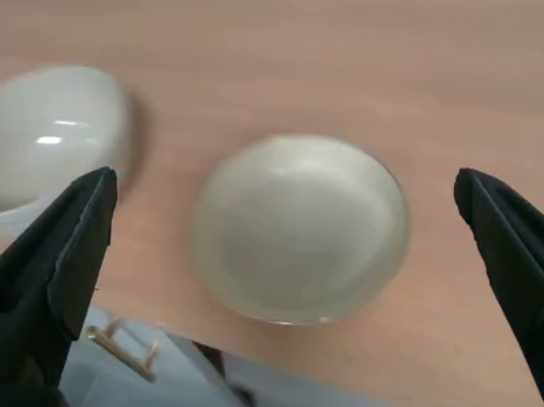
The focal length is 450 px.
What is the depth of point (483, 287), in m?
0.264
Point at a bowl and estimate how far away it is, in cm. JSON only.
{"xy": [26, 139], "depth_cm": 37.4}
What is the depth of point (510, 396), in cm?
22.8
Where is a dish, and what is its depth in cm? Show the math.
Position in the image: (299, 226)
Edge pixels: (192, 230), (408, 230)
Apparent span = 408 - 192 = 216 px
Real span ≈ 14.1 cm
Distance = focal length · real span / apparent span = 450 · 14.1 / 216 = 29.4 cm
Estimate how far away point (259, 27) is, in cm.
46.4
